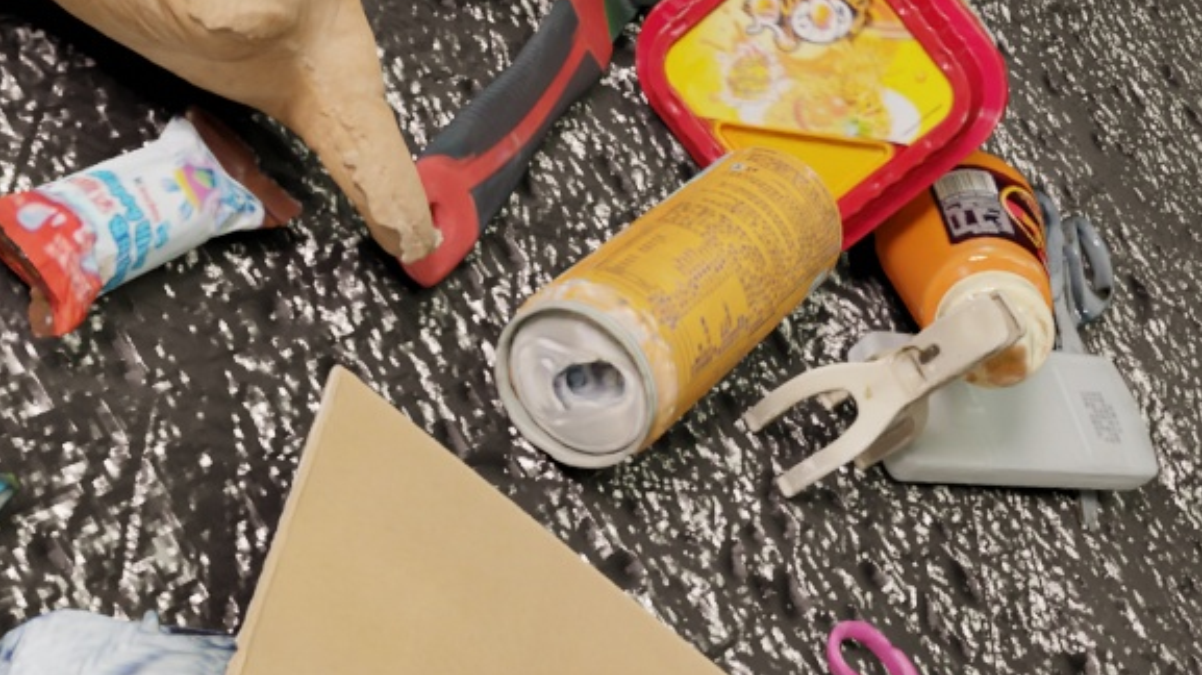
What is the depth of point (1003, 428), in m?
0.741
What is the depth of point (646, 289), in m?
0.597
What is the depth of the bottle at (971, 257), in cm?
71.3
